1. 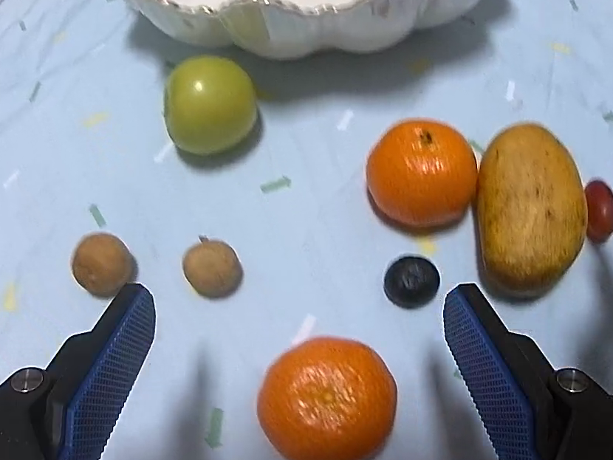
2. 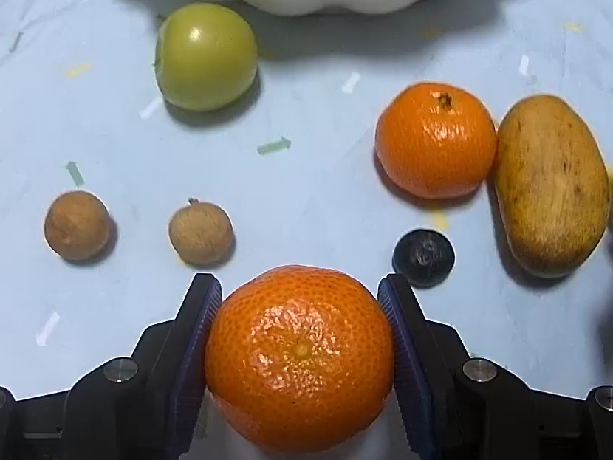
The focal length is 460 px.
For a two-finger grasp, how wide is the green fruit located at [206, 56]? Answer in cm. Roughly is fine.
Somewhere near 4 centimetres.
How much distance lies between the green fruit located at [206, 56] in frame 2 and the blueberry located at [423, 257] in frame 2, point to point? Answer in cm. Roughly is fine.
That's roughly 11 centimetres.
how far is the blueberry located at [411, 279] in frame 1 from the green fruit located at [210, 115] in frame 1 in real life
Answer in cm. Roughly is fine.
Somewhere around 11 centimetres.
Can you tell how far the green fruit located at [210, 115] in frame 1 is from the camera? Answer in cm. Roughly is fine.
About 20 centimetres.
